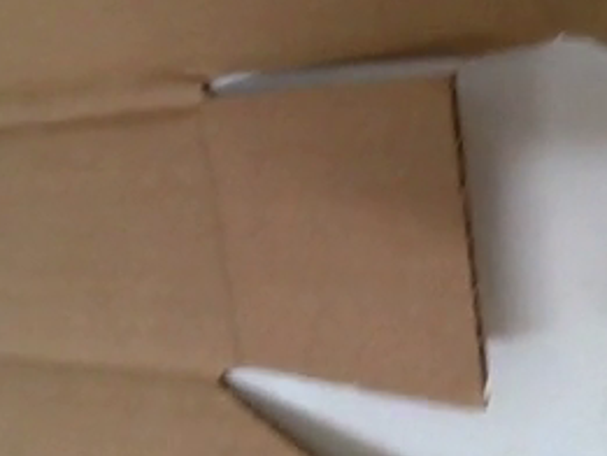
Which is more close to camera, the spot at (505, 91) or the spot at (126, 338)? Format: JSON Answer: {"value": "spot at (505, 91)"}
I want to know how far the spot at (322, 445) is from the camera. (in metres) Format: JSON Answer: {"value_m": 0.150}
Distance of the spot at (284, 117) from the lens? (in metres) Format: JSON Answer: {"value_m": 0.140}
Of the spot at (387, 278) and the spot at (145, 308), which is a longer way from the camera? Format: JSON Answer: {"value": "spot at (145, 308)"}
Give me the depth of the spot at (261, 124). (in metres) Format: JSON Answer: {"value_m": 0.143}
